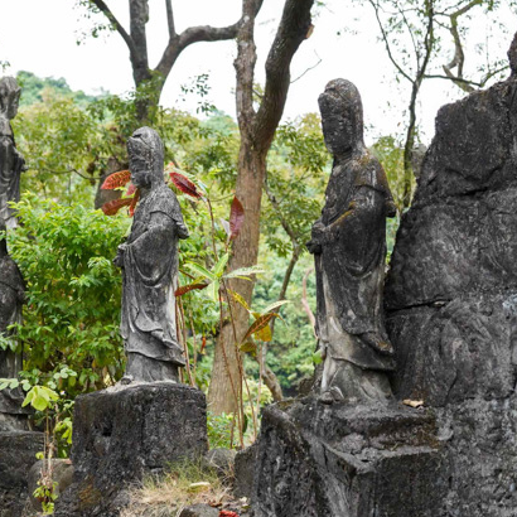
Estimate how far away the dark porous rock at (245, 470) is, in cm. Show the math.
Endpoints: (254, 443), (247, 497)
Real span ≈ 29.8 cm
Span in the image = √((254 − 247)² + (497 − 443)²) = 54 px
Focal length ≈ 1360 px
Distance from the camera = focal length × real span / span in the image = 1360 × 29.8 / 54 = 750.5 cm
